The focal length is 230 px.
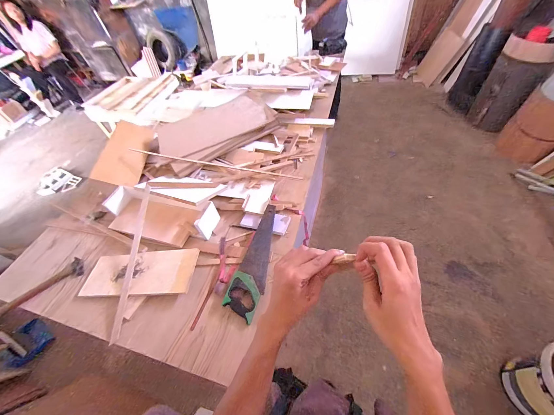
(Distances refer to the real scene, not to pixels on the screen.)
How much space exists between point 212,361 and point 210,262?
32.1 cm

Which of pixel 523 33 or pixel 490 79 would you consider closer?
pixel 523 33

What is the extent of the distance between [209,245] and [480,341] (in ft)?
4.512

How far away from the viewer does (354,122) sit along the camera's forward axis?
7.351ft

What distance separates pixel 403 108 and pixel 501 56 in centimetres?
72.4

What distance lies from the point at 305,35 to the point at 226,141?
1.200 meters

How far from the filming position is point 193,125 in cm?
131.1

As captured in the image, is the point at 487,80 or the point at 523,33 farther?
the point at 487,80

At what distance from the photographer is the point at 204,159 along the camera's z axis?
45.17 inches

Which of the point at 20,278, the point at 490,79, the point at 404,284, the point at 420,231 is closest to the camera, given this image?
the point at 404,284

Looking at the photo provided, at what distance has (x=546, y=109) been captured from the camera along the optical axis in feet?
4.990

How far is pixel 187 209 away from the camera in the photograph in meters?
0.963

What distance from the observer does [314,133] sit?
50.21 inches

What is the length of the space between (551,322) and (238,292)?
1607mm

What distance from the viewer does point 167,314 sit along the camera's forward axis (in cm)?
78.4

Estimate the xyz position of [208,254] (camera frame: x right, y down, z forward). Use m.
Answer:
(-0.268, 0.184, 0.915)

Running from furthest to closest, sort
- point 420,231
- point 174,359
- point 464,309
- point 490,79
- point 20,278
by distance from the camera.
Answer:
point 490,79
point 420,231
point 464,309
point 20,278
point 174,359

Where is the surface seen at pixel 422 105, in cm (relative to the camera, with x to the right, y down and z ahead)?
(144.3, -101.3, 231.0)

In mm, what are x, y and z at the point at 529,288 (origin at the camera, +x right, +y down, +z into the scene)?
(1359, 438, 1260)

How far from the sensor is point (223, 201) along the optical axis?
3.501 ft

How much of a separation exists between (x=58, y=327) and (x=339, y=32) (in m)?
2.765

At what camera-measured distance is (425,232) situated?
152.6 centimetres
